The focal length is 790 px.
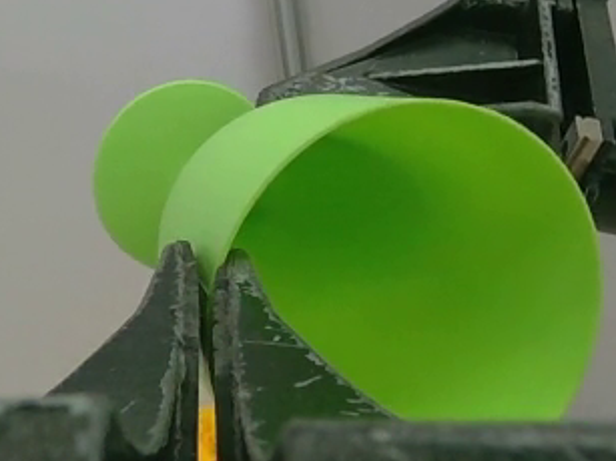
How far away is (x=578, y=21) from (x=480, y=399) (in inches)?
5.28

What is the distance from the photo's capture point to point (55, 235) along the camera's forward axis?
0.720 meters

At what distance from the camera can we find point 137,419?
7.1 centimetres

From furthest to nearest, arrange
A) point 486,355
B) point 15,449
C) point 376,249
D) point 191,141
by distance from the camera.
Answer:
point 191,141 > point 376,249 > point 486,355 > point 15,449

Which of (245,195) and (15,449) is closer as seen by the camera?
(15,449)

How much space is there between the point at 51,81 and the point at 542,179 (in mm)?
622

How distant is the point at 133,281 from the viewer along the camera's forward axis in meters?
0.787

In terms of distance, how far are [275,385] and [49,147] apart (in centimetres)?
67.4

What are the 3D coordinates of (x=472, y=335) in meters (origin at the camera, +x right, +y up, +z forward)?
(0.037, -0.024, 0.190)

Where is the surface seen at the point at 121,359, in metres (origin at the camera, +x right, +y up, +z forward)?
(-0.022, -0.015, 0.092)

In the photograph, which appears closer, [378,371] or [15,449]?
[15,449]

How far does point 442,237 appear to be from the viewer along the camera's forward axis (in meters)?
0.195

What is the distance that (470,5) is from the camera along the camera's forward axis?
9.76 inches

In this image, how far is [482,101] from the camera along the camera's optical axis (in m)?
0.241

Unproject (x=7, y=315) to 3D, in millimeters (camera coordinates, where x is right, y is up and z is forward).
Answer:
(-273, -78, 693)

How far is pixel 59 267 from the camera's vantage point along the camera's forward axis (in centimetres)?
72.6

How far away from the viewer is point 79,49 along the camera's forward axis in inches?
28.34

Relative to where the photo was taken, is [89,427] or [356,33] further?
[356,33]

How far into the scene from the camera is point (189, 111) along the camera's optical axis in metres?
0.286

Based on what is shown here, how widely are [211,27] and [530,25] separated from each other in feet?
2.078

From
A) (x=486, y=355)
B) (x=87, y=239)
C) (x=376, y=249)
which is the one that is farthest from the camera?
(x=87, y=239)

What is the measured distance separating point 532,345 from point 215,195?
3.08 inches
